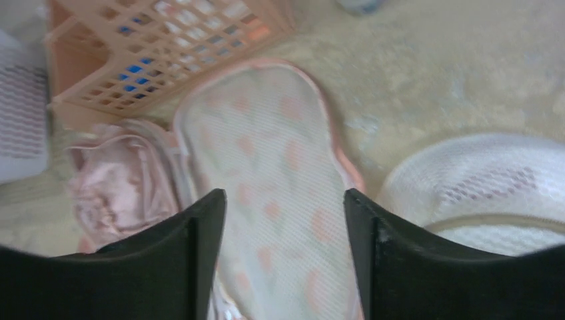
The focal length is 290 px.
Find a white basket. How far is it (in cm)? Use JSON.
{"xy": [24, 156], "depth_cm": 41.1}
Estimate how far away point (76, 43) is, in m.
0.34
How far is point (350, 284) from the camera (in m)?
0.26
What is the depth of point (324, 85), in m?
0.28
